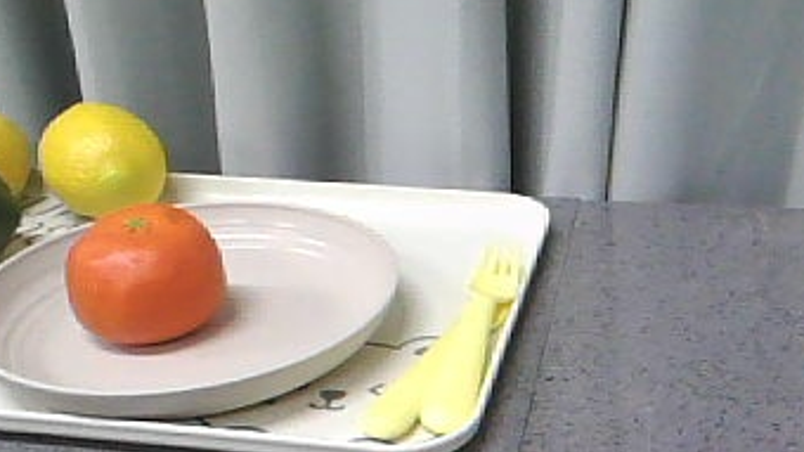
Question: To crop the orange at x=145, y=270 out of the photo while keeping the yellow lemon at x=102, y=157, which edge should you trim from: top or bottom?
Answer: bottom

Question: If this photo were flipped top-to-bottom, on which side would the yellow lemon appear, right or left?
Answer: left

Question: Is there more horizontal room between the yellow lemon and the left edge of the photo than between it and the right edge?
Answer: no

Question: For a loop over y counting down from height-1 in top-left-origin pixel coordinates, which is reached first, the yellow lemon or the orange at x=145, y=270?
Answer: the orange

